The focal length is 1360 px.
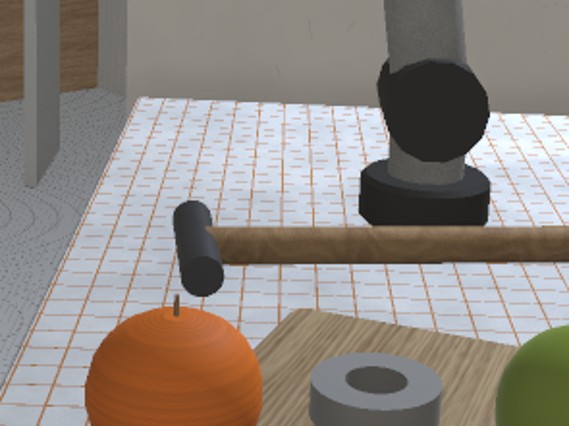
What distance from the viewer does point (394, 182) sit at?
963 millimetres

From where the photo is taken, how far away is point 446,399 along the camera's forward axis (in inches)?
28.14

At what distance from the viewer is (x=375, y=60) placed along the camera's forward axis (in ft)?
4.273

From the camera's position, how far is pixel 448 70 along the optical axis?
3.028ft

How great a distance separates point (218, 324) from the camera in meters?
0.617

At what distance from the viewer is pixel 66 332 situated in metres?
0.778

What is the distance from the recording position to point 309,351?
0.766m
